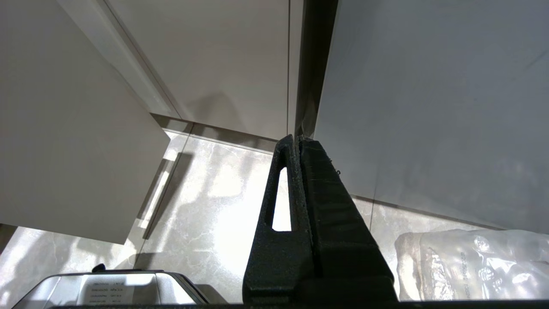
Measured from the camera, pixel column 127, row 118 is 57.6cm away.
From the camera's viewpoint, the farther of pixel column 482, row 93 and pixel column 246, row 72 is pixel column 246, row 72.
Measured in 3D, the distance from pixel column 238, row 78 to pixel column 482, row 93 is 37.9cm.
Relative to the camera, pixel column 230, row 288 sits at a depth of 67.6cm.
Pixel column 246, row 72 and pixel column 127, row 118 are 27.9cm apart.
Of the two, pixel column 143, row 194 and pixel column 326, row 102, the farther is pixel column 143, row 194.
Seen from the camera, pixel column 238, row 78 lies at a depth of 52.2cm.
